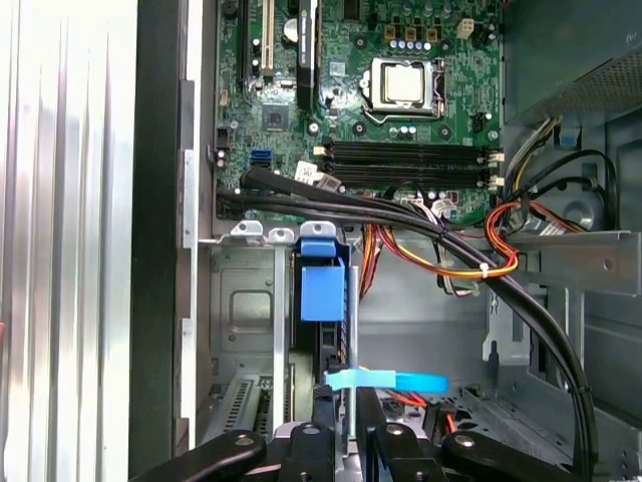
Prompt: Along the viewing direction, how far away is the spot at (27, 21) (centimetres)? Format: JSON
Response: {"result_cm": 33.7}

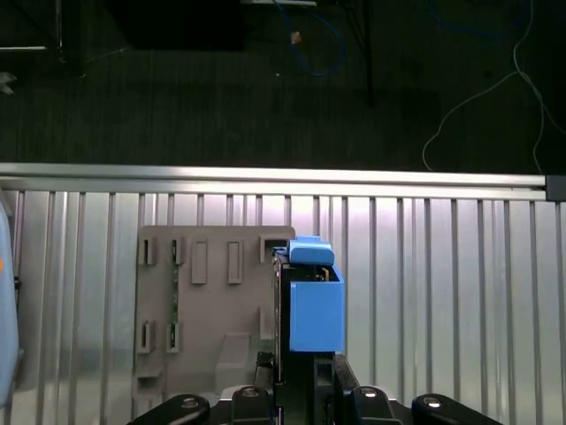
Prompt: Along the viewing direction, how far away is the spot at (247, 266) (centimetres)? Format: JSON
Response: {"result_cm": 46.4}

